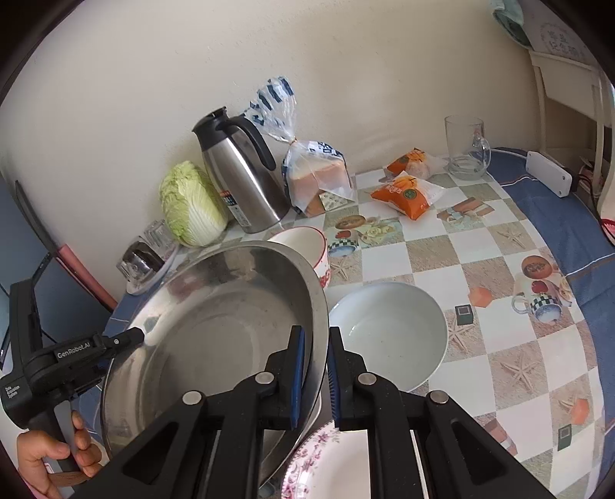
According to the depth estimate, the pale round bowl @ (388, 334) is 9.0 in from the camera.
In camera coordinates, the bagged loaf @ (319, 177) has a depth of 15.2 in.
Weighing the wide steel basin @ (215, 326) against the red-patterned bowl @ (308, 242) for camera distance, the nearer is the wide steel basin.
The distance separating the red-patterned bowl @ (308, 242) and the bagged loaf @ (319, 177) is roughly 5.3 in.
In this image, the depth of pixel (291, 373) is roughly 3.2 in.
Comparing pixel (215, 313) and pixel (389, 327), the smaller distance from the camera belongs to pixel (215, 313).
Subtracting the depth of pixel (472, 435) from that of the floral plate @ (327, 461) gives 4.9 in.
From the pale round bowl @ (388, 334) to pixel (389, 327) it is 0.3 in.
